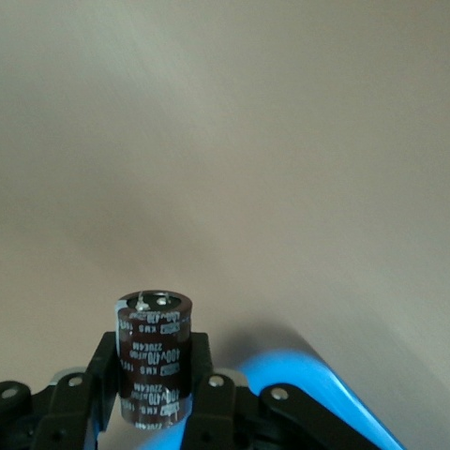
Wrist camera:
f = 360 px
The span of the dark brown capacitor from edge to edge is 2.7 centimetres.
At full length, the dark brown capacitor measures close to 5.2 centimetres.
